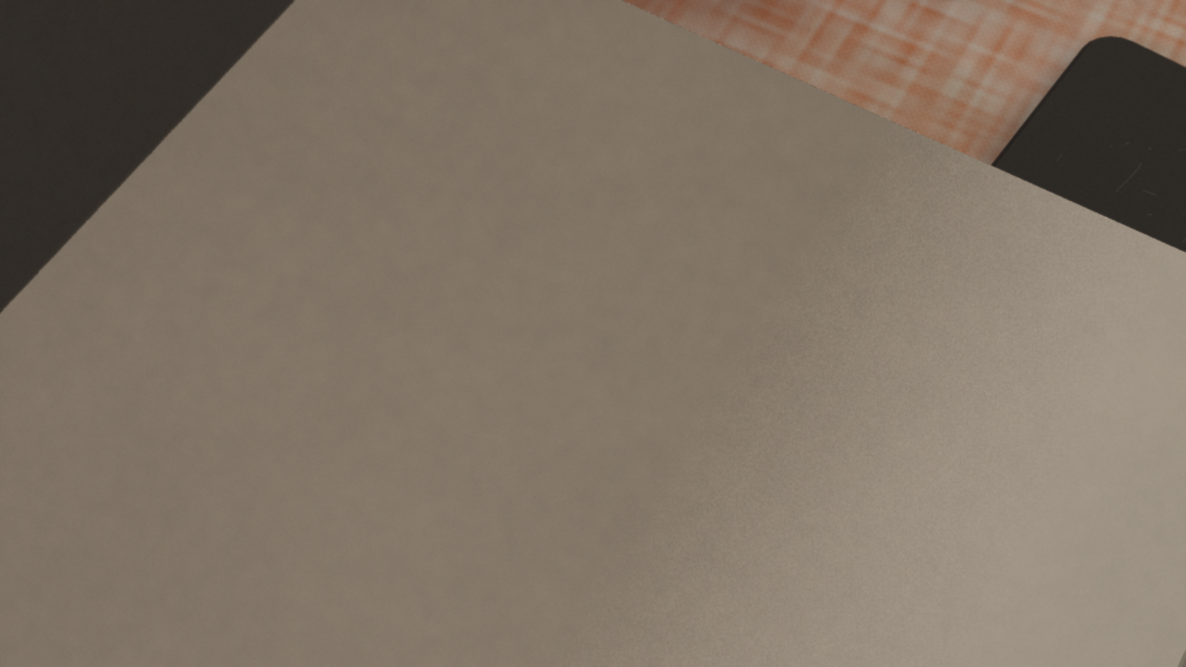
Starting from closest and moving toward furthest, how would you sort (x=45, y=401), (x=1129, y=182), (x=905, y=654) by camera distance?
(x=905, y=654)
(x=45, y=401)
(x=1129, y=182)

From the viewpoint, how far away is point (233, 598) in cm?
35.8

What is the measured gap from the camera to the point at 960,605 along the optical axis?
0.355 meters

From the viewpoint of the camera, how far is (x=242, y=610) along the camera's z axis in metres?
0.357

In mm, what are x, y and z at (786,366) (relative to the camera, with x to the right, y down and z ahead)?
(42, 7, 385)

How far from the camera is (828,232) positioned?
0.404m

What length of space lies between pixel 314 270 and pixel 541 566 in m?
0.090

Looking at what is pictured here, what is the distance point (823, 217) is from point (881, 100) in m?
0.093

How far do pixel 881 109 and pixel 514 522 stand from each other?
18.2cm

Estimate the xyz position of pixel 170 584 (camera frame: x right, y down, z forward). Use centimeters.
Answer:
(-8.5, 5.1, 36.0)

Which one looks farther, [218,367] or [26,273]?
[26,273]

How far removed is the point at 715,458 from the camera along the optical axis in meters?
0.374

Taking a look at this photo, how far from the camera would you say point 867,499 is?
14.48 inches

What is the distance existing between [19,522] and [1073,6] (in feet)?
1.039

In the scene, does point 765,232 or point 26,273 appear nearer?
point 765,232

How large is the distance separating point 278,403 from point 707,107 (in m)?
0.124

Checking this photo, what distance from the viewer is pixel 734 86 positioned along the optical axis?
428mm

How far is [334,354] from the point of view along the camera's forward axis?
1.276 feet

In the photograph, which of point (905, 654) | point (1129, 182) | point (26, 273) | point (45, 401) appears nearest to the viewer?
point (905, 654)

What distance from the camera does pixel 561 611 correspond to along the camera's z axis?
35.6 centimetres

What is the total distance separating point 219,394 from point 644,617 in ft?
0.343

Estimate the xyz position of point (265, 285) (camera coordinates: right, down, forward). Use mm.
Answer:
(-73, -11, 399)
